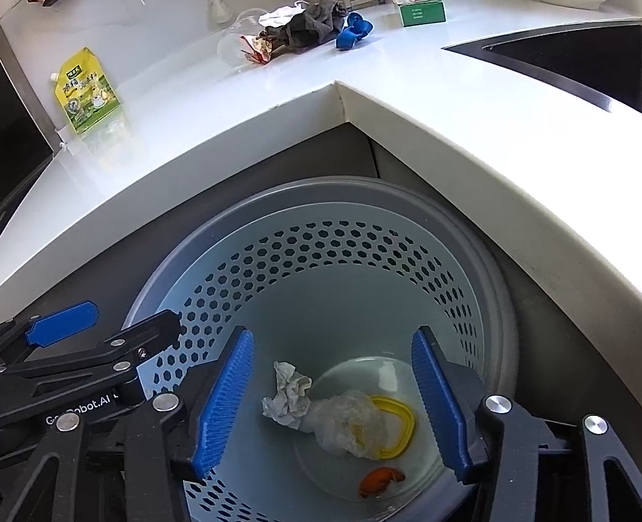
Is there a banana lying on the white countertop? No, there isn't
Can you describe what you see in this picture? Two blue-padded black grippers reach over a grey perforated bin holding a few bits of rubbish, beside a white corner countertop with a yellow-green pouch and some other items on it.
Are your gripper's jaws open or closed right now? Open
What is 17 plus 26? 43
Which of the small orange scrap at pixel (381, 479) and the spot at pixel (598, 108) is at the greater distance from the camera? the small orange scrap at pixel (381, 479)
